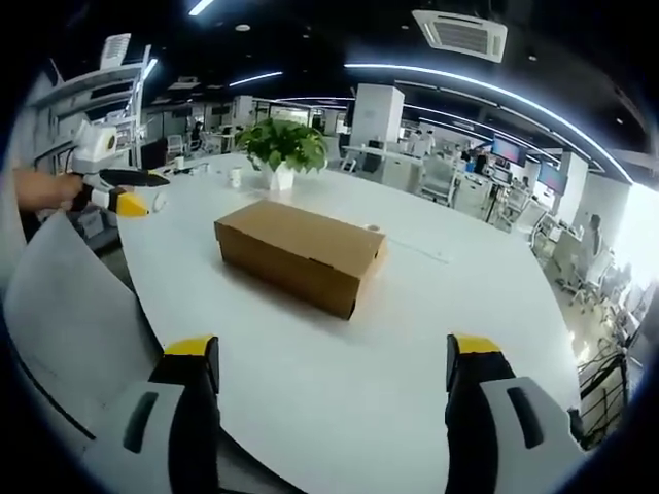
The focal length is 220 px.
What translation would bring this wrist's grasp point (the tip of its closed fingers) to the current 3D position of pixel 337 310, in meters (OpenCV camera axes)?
(0.000, 0.051, 0.206)

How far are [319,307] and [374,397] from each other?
173 millimetres

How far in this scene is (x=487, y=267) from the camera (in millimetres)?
525

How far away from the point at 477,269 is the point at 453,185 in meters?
2.641

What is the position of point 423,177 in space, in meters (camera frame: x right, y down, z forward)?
(1.387, -0.983, 2.903)

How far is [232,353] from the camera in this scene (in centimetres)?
24.8

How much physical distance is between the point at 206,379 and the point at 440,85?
564.1cm

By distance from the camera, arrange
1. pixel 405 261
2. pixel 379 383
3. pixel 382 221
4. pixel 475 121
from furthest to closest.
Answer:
1. pixel 475 121
2. pixel 382 221
3. pixel 405 261
4. pixel 379 383

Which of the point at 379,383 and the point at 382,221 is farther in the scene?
the point at 382,221

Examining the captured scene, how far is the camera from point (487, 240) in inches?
27.76

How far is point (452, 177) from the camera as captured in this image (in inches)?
102.93

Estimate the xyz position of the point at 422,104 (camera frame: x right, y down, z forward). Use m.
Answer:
(2.647, -3.988, 4.861)

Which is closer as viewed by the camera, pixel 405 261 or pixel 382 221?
pixel 405 261

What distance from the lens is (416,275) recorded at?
0.460 meters

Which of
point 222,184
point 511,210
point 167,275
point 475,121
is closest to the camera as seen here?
point 167,275

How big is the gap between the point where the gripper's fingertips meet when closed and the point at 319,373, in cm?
16.6

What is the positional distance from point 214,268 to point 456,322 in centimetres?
48.6

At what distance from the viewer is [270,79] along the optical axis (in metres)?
4.630

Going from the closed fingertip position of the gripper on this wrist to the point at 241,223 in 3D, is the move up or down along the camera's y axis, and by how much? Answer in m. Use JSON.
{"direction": "up", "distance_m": 0.092}

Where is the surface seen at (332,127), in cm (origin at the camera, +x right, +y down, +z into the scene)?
(5.7, -334.7, 559.1)

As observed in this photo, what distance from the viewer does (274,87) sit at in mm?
5062

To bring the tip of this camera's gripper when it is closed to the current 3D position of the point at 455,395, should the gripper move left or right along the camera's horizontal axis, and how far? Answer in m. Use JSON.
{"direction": "right", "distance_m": 0.038}

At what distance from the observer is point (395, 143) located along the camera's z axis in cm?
483.2

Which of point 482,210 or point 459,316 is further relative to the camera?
point 482,210

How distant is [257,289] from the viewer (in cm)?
36.7

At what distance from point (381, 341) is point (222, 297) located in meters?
0.271

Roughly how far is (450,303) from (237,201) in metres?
0.723
